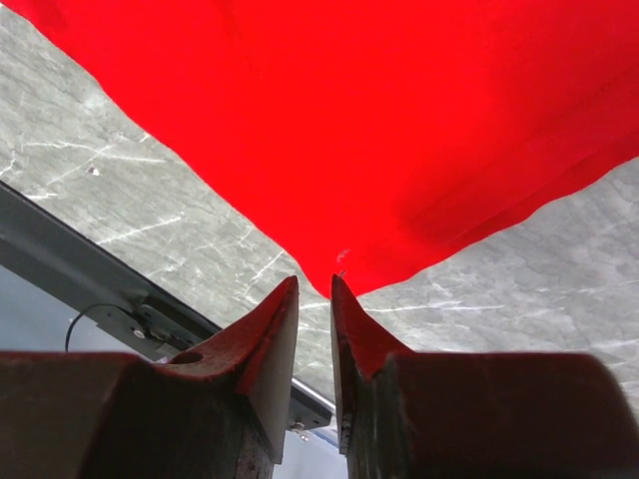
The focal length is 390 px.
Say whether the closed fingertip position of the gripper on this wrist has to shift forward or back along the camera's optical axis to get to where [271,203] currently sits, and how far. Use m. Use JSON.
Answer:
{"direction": "forward", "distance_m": 0.056}

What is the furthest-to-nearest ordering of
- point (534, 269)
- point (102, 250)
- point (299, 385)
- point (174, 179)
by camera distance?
point (299, 385) > point (102, 250) > point (174, 179) > point (534, 269)

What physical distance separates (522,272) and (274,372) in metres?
0.152

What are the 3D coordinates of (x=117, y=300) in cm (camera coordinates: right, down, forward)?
(-17.5, 5.3, 32.5)

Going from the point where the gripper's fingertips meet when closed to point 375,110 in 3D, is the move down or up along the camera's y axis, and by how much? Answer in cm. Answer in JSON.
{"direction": "up", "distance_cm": 6.9}

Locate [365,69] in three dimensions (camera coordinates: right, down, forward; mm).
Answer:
(15, -63, 147)

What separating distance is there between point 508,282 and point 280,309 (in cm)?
13.9

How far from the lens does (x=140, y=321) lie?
0.334m

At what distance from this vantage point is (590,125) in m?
0.137

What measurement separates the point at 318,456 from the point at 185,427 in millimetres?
479

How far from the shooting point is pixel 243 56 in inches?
6.13

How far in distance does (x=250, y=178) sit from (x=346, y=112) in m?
0.063

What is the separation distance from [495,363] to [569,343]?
0.224 m

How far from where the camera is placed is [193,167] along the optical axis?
200 mm

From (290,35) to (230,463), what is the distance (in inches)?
5.48

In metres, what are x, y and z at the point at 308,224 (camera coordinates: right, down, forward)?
(-0.010, -0.007, 0.208)

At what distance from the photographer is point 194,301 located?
0.299 meters

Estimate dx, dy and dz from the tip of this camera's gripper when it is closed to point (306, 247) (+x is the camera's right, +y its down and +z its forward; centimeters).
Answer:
(-0.6, -1.3, 7.1)

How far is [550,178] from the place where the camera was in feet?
0.507

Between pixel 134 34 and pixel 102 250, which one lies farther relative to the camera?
pixel 102 250

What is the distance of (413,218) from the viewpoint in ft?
0.612

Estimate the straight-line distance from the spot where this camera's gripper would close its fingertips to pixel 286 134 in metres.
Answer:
0.071

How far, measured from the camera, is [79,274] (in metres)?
0.314

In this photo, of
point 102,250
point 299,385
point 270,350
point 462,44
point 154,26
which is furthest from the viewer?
point 299,385

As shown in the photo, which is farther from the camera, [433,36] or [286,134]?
[286,134]

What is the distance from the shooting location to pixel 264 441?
7.6cm

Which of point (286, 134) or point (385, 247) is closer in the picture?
point (286, 134)
